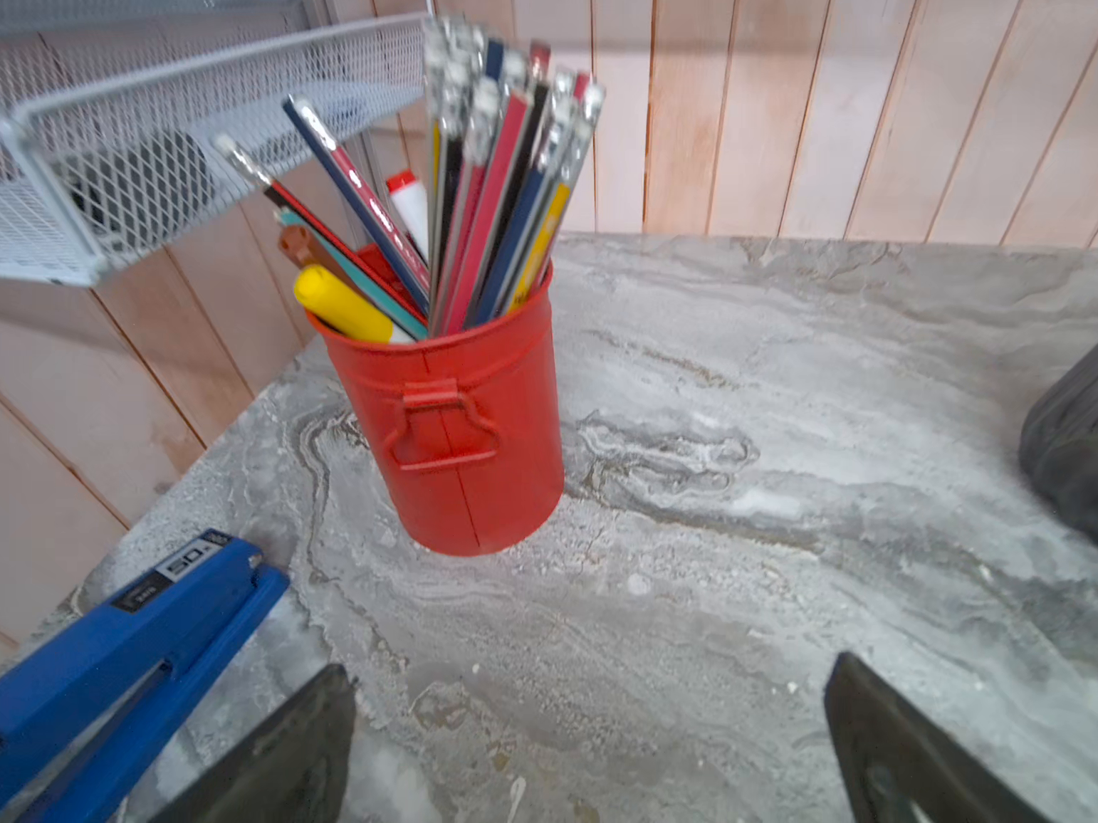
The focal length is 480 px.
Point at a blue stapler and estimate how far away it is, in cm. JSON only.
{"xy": [153, 646], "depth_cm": 17.8}
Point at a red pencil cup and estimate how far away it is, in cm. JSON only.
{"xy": [456, 400], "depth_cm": 16.6}
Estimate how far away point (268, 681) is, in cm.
19.3
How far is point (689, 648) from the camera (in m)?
0.199
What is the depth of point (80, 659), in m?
0.163
